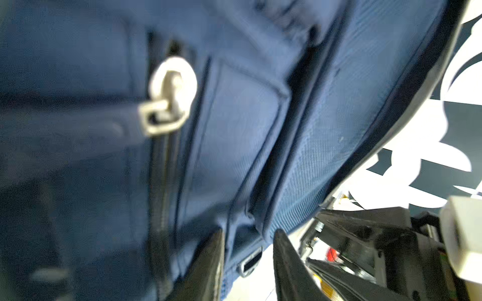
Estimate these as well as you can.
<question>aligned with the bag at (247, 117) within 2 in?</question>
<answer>No.</answer>
